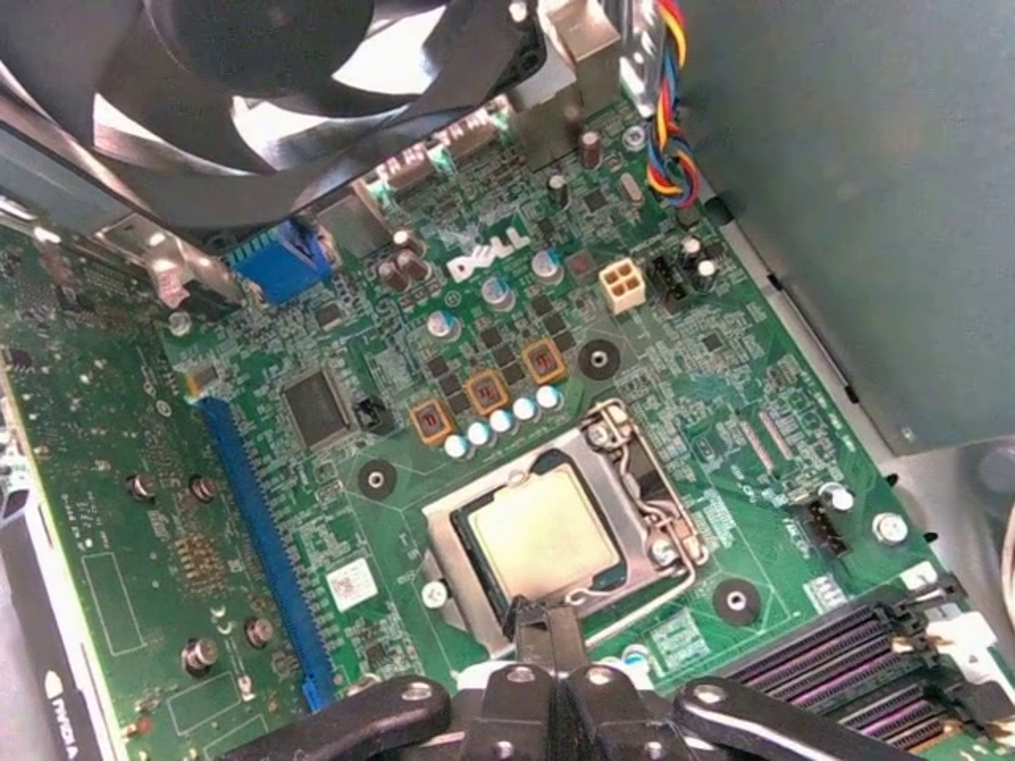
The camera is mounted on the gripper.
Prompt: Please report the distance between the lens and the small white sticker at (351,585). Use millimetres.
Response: ~184 millimetres.

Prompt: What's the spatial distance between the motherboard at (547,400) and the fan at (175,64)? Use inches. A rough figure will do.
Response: ~5 inches.

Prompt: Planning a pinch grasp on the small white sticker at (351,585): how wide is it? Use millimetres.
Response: ~13 millimetres.

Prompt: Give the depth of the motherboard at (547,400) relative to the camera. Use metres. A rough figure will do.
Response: ~0.18 metres.

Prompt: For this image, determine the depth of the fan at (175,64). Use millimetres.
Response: ~112 millimetres.

